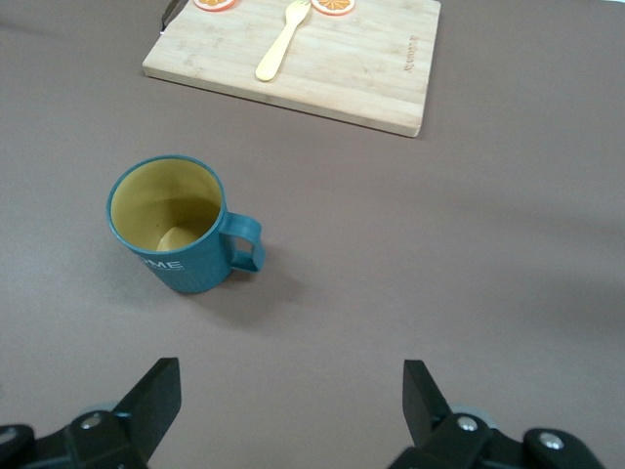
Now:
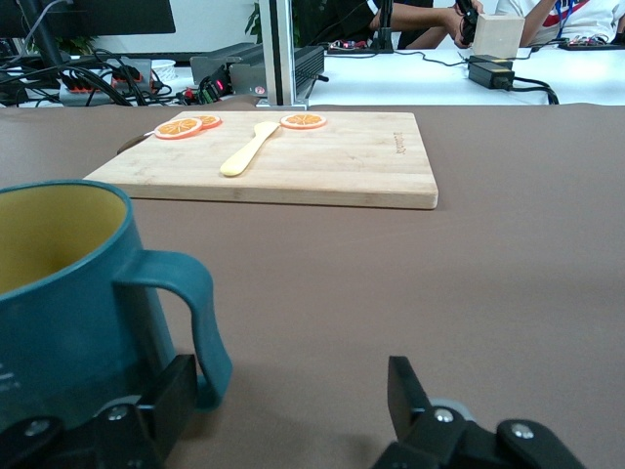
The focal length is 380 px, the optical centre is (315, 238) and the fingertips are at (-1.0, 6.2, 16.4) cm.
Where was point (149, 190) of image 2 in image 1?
[199, 82]
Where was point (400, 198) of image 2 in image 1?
[391, 126]
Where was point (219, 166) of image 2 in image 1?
[254, 65]
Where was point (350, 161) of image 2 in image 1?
[362, 76]
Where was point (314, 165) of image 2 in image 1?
[333, 76]
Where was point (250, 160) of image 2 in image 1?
[280, 62]
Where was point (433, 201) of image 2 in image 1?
[414, 132]
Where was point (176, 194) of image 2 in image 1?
[219, 90]
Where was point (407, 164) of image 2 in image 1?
[408, 88]
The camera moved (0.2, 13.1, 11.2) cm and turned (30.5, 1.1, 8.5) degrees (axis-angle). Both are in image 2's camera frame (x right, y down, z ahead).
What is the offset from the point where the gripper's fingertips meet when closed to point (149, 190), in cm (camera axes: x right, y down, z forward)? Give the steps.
In image 1: (199, 82)
Lens distortion: small
With the camera's turn undone = (199, 82) rotated by (-30.5, -1.1, -8.5) degrees = (192, 310)
Parallax in y = 310 - 190 = 120 px
Pixels from centre = 310 - 238 = 72 px
Depth = (focal length · move down - pixels from centre · move ahead) / parallax = (380 · 13.1 - 72 · 11.2) / 120 = (4978 - 806.4) / 120 = 4171.6 / 120 = 34.8 cm
Right of the camera = (x - centre x) · depth / focal length = (149 - 315) · 34.8 / 380 = -15.2 cm
Down from the camera = (y - centre y) · depth / focal length = (190 - 238) · 34.8 / 380 = -4.4 cm
Offset = (right, down, depth) - fingertips = (-15.2, -4.4, 34.8) - (-1.0, 6.2, 16.4) = (-14.2, -10.6, 18.4) cm
Between the fingers? no
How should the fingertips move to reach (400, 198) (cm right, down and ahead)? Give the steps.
In image 1: (391, 126)
Lens distortion: small
With the camera's turn undone = (391, 126) rotated by (-30.5, -1.1, -8.5) degrees = (380, 323)
Parallax in y = 323 - 198 = 125 px
Pixels from centre = 323 - 238 = 85 px
Depth = (focal length · move down - pixels from centre · move ahead) / parallax = (380 · 13.1 - 85 · 11.2) / 125 = (4978 - 952) / 125 = 4026 / 125 = 32.2 cm
Right of the camera = (x - centre x) · depth / focal length = (400 - 315) · 32.2 / 380 = 7.2 cm
Down from the camera = (y - centre y) · depth / focal length = (198 - 238) · 32.2 / 380 = -3.4 cm
Offset = (right, down, depth) - fingertips = (7.2, -3.4, 32.2) - (-1.0, 6.2, 16.4) = (8.2, -9.6, 15.8) cm
Between the fingers? no
